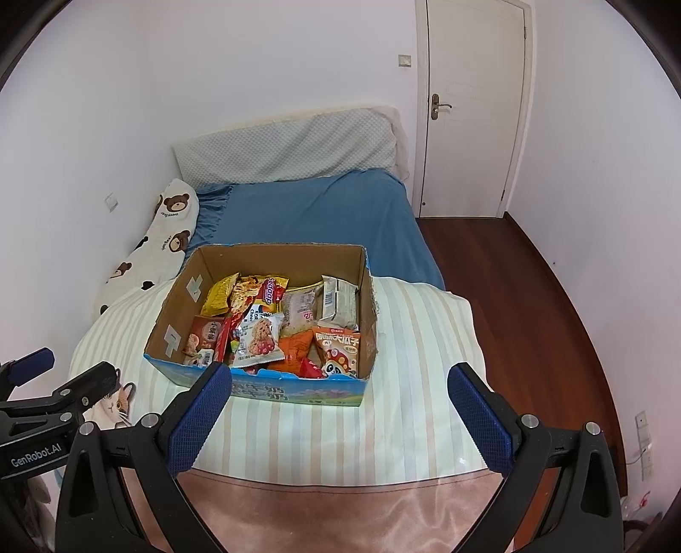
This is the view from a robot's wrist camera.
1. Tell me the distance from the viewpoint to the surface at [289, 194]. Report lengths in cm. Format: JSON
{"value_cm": 142}
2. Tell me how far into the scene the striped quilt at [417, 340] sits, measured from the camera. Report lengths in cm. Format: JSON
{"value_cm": 44}
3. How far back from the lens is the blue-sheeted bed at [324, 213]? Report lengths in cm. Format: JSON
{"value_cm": 126}
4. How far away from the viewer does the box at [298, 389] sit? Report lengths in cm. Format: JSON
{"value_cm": 31}
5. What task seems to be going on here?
A pair of grippers appears to be getting ready to handle packaged snacks in a box.
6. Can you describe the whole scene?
An open cardboard box full of colorful snack packets sits on a bed in a small white-walled bedroom. Black gripper arms with blue pads reach in from the bottom of the view. A closed white door and a dark reddish-brown wood floor are visible on the right.
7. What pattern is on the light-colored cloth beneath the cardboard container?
Pastel stripes
